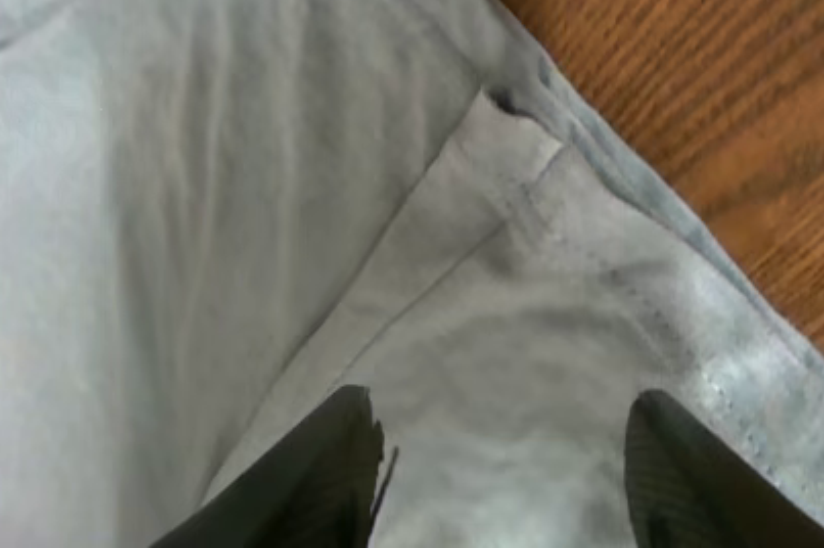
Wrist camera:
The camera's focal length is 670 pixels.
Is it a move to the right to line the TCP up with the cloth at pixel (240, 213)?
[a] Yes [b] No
[b] No

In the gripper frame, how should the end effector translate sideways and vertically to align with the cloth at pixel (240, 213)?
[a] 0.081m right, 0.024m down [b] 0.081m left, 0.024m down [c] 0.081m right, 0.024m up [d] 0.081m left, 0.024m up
[b] 0.081m left, 0.024m down

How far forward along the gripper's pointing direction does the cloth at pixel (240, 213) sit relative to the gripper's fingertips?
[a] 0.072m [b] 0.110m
[b] 0.110m

